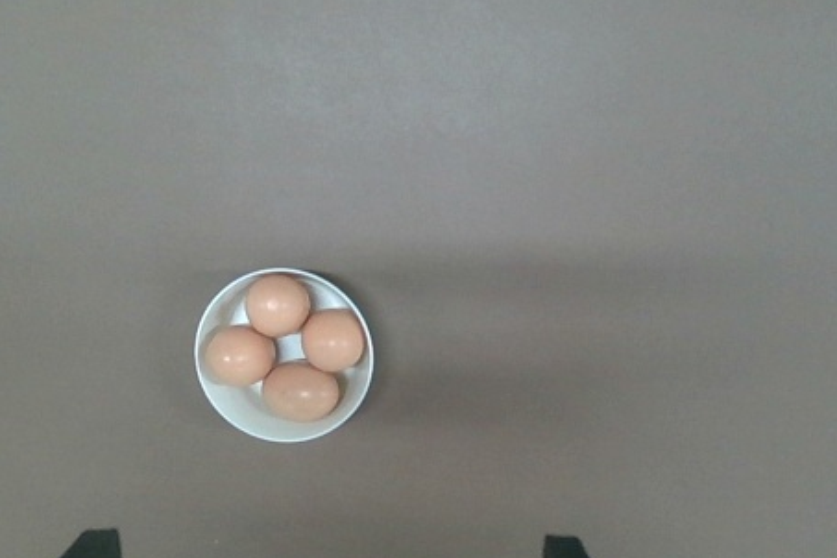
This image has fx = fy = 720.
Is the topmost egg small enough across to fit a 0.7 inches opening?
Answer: no
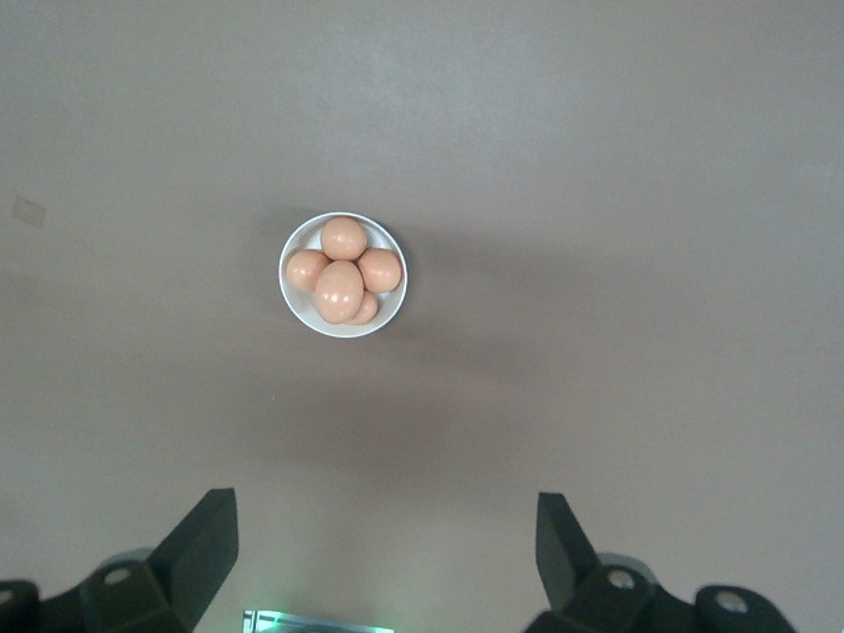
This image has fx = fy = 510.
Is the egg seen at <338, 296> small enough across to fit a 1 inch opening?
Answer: no
